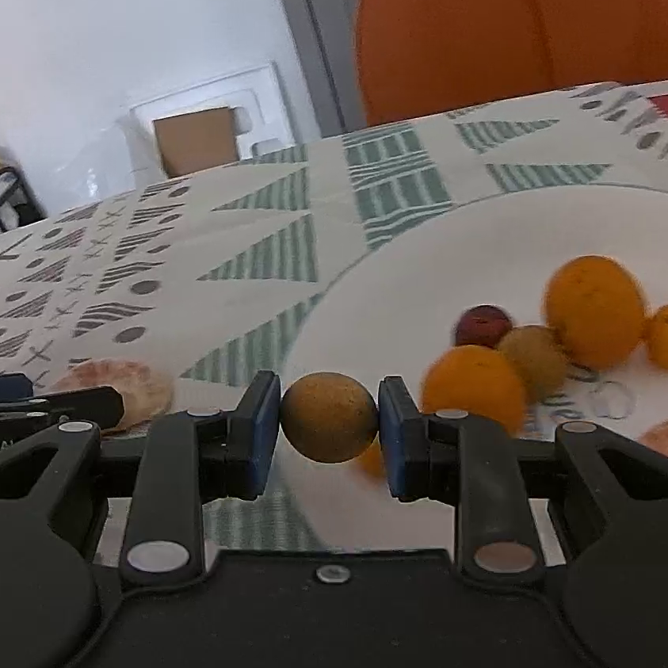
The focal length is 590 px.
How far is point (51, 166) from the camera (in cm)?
177.3
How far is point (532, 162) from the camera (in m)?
0.359
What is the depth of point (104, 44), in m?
1.585
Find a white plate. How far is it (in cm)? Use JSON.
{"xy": [388, 317], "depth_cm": 24.0}
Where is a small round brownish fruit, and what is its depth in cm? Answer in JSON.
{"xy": [326, 410], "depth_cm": 11.9}
